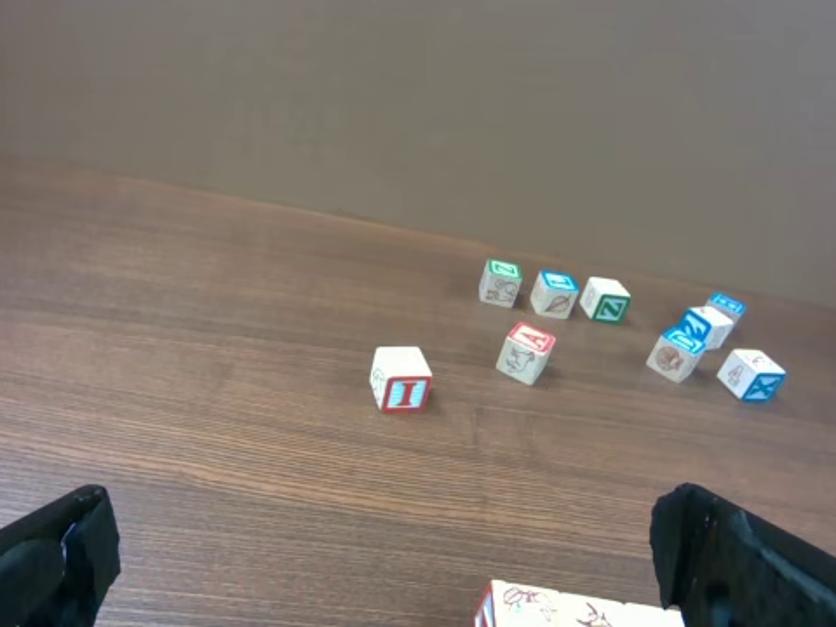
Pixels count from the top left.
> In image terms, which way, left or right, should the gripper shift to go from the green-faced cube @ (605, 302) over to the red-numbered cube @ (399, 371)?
left
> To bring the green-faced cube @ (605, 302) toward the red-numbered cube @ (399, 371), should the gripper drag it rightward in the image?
no
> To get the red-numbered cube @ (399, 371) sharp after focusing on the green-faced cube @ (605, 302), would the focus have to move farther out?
no
